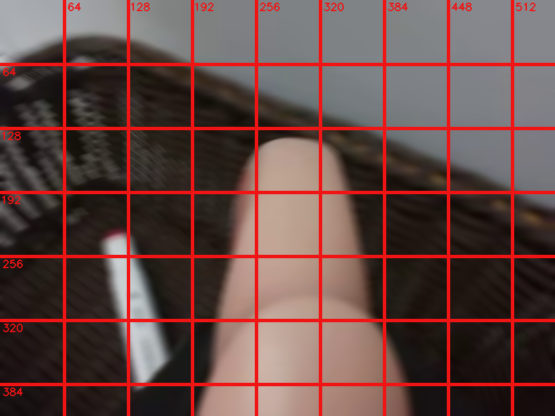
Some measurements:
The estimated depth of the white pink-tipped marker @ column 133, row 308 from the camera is 24.8 cm.
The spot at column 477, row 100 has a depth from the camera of 19.0 cm.
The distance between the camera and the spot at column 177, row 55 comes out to 27.8 cm.
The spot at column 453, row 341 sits 23.3 cm from the camera.
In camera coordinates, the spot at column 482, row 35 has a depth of 17.2 cm.
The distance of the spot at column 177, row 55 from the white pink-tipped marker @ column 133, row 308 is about 13.3 cm.
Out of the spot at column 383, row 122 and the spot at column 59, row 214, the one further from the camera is the spot at column 59, row 214.
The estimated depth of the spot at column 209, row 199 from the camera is 27.8 cm.
